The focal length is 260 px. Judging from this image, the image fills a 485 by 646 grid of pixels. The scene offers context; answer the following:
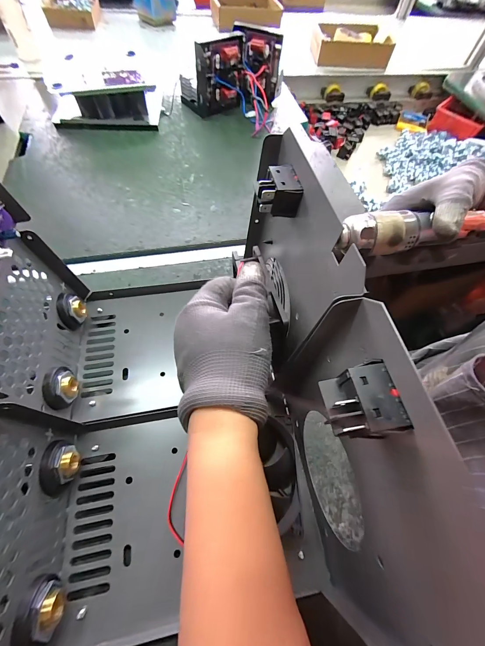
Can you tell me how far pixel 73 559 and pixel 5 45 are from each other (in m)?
1.097

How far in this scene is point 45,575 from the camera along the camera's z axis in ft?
0.598

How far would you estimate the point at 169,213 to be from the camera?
42.2cm

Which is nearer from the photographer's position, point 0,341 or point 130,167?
point 0,341

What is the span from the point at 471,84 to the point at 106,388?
1.189m

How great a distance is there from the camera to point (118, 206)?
0.422m

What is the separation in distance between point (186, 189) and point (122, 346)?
30.5 centimetres

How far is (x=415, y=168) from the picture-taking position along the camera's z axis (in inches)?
25.70

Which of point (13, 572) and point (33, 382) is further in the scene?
point (33, 382)

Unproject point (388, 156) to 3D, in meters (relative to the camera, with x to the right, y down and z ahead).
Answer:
(0.377, -0.431, 0.680)

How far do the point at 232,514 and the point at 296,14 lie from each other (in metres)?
1.463

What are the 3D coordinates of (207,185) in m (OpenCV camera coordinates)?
(-0.061, -0.242, 0.462)

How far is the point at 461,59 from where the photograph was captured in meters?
1.124

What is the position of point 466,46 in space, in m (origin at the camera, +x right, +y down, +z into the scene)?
(0.931, -1.150, 1.093)

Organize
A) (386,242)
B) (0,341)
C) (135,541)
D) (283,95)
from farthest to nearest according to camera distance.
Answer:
1. (283,95)
2. (386,242)
3. (135,541)
4. (0,341)

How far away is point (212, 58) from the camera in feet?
1.602

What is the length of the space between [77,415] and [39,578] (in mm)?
115

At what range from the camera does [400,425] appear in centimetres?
10.4

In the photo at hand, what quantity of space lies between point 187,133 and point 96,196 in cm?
24.1

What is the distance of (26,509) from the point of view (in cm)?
17.9

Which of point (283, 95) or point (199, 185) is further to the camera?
point (283, 95)

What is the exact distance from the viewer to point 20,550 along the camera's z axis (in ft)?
0.558

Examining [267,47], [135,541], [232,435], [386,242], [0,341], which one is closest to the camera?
[232,435]
